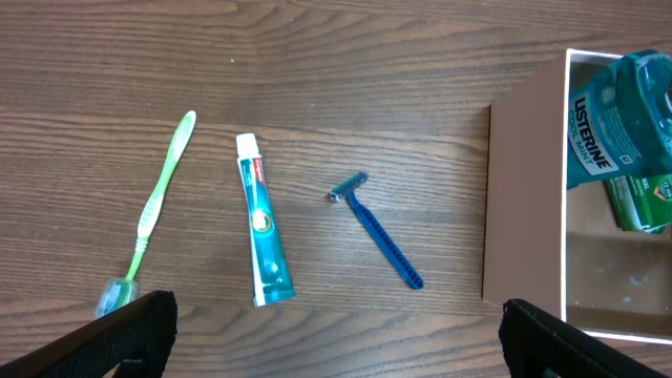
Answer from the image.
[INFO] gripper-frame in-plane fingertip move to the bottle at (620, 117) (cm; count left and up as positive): [-17, 2]
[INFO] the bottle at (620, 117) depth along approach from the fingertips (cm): 14
